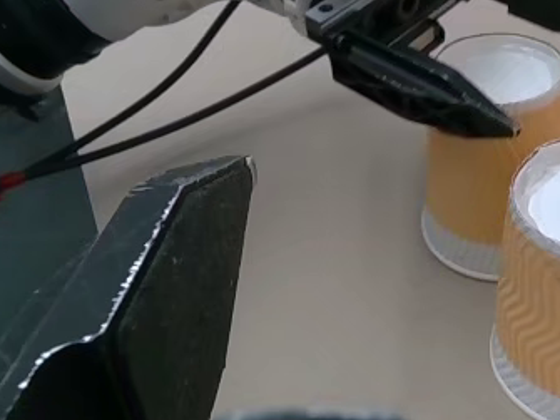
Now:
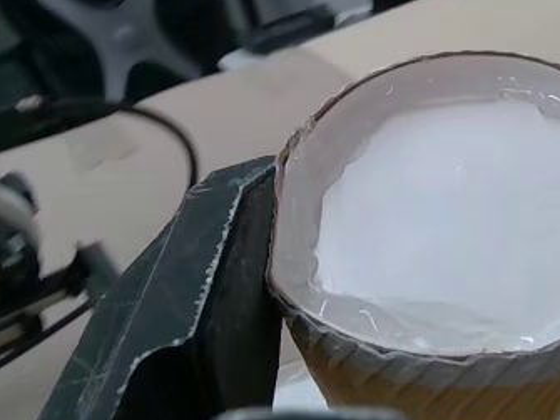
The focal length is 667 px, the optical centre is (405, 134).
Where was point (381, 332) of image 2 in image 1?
out of view
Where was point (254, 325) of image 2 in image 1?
on the gripper
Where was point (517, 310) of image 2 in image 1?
out of view
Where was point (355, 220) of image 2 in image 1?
out of view
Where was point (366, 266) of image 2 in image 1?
out of view
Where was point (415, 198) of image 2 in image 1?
out of view
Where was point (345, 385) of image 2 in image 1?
on the gripper
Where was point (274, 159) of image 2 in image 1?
on the gripper
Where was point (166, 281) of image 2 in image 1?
on the gripper
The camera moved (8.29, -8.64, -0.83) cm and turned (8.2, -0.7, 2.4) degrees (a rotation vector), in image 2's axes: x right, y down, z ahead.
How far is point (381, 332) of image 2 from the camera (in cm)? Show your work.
In image 1: out of view, so can't triangulate
Depth ≈ 7.6 cm
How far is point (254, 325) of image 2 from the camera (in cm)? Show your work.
In image 1: it moves with the camera, so can't triangulate
Depth ≈ 7.5 cm
